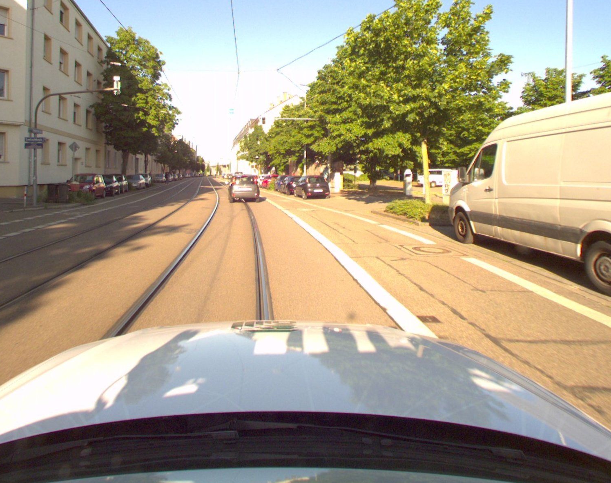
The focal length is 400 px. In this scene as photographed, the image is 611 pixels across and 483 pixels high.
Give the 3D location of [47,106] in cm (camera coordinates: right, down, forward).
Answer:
(-1607, -807, 2194)

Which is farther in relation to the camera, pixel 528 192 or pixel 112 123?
pixel 112 123

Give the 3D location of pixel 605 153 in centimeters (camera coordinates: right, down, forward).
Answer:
(382, -116, 548)

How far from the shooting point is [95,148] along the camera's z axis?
32484 mm

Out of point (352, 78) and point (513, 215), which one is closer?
point (513, 215)

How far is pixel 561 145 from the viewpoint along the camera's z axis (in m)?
6.20

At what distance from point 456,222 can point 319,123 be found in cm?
2080

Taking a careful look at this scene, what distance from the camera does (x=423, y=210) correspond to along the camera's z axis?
1298cm

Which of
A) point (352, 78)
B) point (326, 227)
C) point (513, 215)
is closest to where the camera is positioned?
point (513, 215)

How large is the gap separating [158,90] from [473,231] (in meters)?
30.3

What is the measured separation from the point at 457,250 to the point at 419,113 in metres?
4.75

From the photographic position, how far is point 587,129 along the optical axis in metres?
5.75

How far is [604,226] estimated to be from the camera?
5.57 meters

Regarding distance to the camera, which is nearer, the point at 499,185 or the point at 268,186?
the point at 499,185

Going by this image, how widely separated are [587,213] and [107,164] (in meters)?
40.4

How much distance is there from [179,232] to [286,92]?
6457cm

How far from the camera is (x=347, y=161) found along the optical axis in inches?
1421

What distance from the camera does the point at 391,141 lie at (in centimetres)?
2452

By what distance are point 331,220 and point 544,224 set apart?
23.0ft

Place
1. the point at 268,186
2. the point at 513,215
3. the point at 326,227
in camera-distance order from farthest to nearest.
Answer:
the point at 268,186, the point at 326,227, the point at 513,215

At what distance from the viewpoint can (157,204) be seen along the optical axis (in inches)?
733

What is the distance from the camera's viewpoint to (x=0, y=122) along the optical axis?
17.5 m

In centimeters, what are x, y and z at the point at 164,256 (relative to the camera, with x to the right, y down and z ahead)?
(-264, 28, 722)
